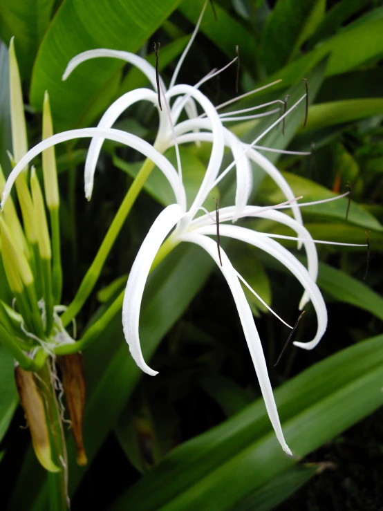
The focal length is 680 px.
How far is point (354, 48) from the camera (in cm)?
40.4
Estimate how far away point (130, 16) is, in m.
0.307
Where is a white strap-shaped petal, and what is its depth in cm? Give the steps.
Pixel: (247, 328)
Edges: (206, 237), (291, 455)
Apparent size = sqrt((291 - 206)**2 + (455 - 237)**2) = 234 px
True size ~ 8.3 cm
Depth = focal length * true size / apparent size = 680 * 8.3 / 234 = 24.1 cm
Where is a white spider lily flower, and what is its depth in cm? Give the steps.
Pixel: (189, 125)
Edges: (69, 65), (301, 218)
Apparent size = sqrt((301 - 69)**2 + (218 - 65)**2) = 278 px
True size ~ 12.5 cm
Depth = focal length * true size / apparent size = 680 * 12.5 / 278 = 30.6 cm
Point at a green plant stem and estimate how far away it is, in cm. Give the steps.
Pixel: (106, 244)
Edges: (65, 326), (149, 160)
Apparent size = sqrt((149 - 65)**2 + (326 - 160)**2) = 186 px
True size ~ 8.4 cm
Depth = focal length * true size / apparent size = 680 * 8.4 / 186 = 30.7 cm
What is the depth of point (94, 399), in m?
0.389
